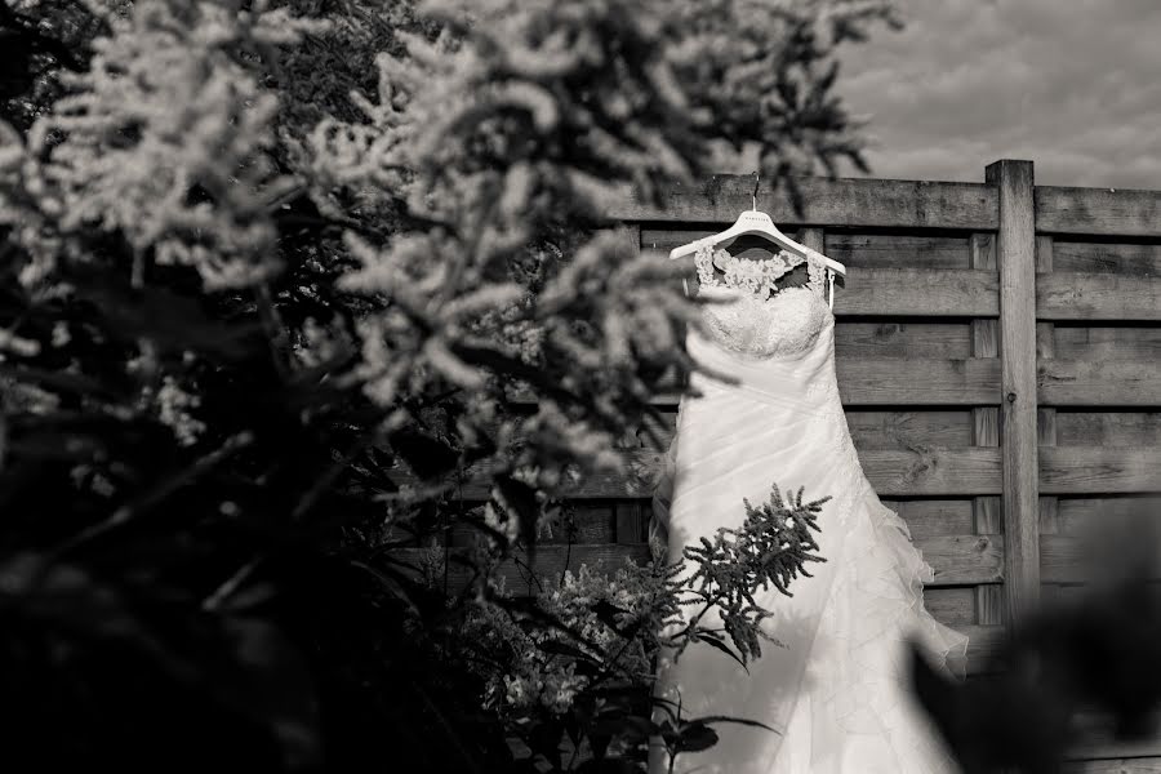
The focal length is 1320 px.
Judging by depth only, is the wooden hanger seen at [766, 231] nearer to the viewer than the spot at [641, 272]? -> nope
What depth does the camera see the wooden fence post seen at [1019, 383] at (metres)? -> 3.43 meters
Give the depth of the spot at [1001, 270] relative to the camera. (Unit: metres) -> 3.45 meters
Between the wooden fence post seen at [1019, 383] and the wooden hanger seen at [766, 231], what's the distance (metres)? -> 0.80 meters
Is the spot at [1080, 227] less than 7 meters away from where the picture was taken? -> yep
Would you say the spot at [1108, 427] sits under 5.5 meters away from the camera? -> yep
